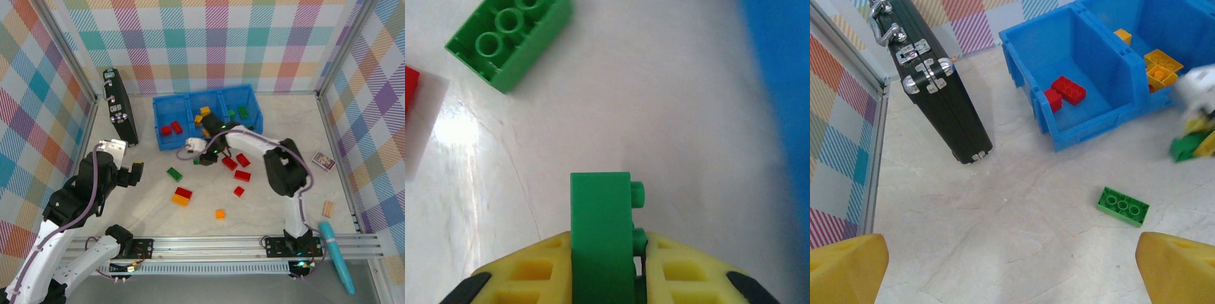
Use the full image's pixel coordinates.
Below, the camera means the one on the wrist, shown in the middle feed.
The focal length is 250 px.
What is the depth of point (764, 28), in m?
0.122
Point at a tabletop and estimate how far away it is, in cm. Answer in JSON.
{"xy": [658, 95], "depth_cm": 14.6}
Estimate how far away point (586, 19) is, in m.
0.149
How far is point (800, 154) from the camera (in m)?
0.120
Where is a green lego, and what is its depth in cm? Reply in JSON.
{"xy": [601, 234], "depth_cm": 7.5}
